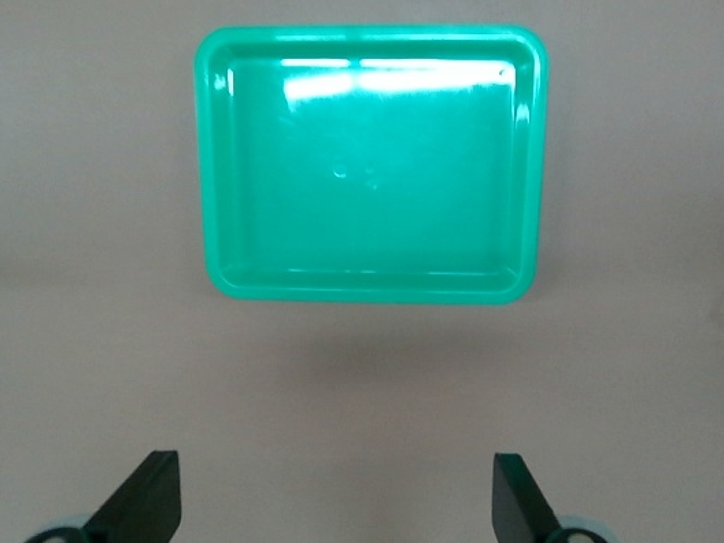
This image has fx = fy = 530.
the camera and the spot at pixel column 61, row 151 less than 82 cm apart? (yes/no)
yes
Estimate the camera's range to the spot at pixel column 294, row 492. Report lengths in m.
0.633 m
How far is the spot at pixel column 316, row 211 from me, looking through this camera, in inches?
21.8 in
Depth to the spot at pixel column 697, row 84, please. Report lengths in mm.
496 mm
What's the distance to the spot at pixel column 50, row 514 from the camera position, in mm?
666 mm
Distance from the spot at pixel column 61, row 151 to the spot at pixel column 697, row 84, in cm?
64.3 cm
